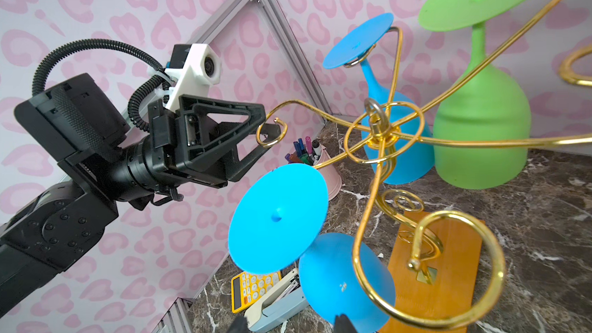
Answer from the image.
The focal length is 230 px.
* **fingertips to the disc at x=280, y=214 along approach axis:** 0.070 metres.
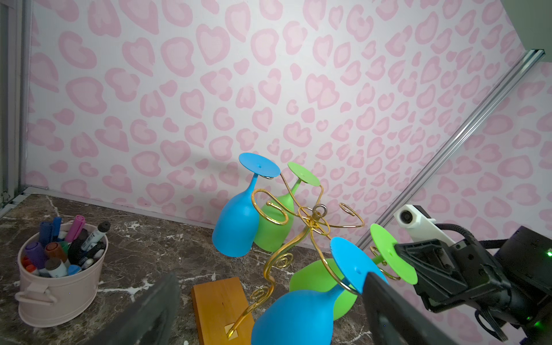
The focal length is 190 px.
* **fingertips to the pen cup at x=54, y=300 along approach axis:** 0.103 metres.
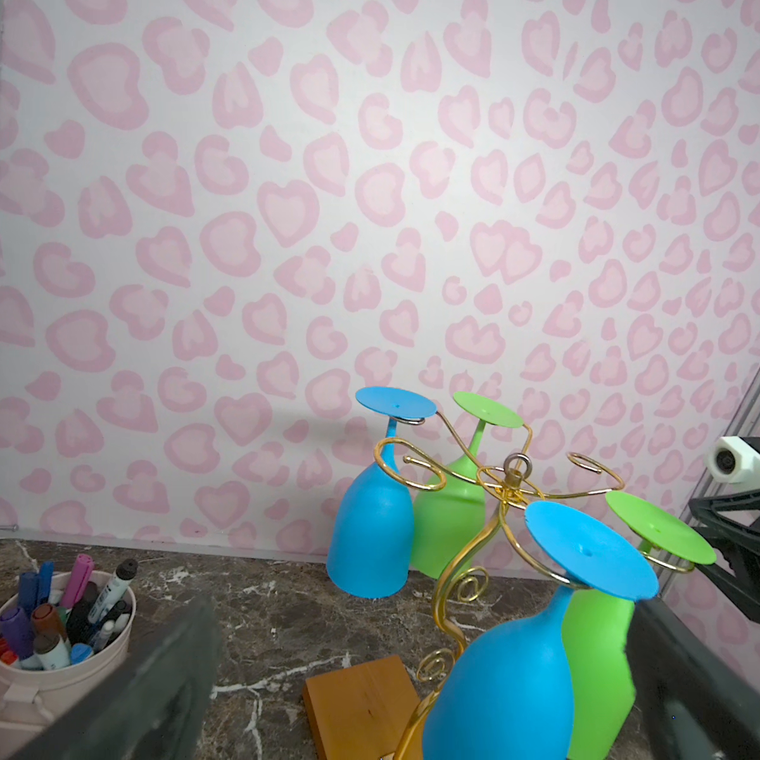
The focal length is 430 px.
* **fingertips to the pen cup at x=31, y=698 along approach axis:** 0.113 metres.
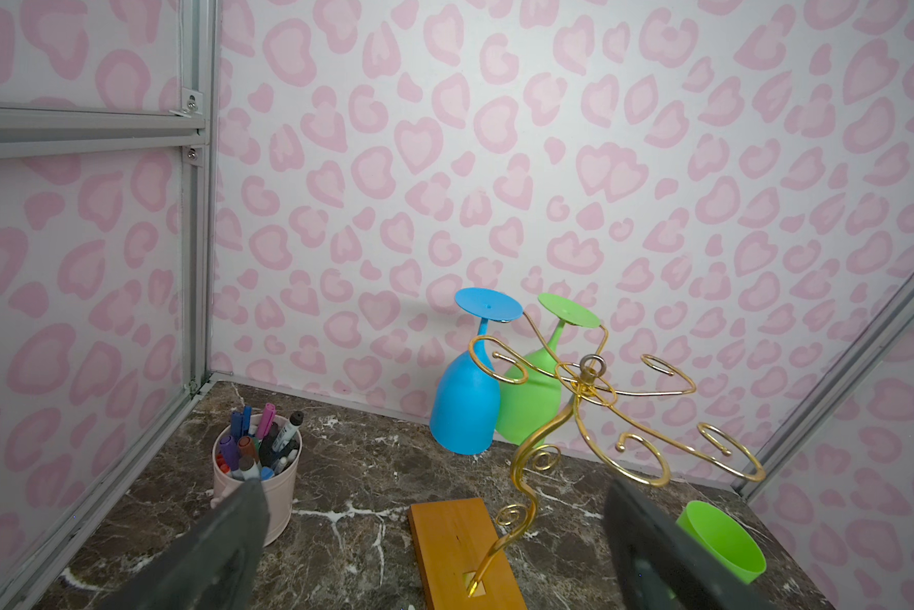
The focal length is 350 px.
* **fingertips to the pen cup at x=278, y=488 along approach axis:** 0.196 metres.
